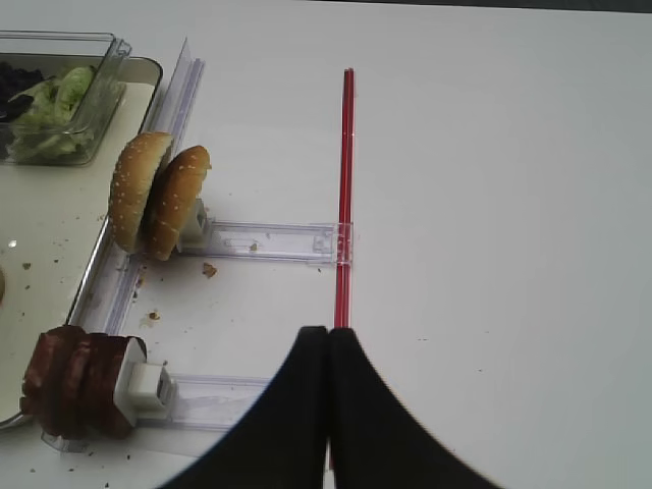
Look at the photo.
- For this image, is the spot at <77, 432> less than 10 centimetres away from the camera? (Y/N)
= N
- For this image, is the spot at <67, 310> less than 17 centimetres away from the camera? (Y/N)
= N
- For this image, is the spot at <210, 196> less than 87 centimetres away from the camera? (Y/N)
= Y
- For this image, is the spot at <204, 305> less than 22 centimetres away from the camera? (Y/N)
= N
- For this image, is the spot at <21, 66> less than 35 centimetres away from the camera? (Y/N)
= N
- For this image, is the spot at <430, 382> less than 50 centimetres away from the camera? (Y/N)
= Y
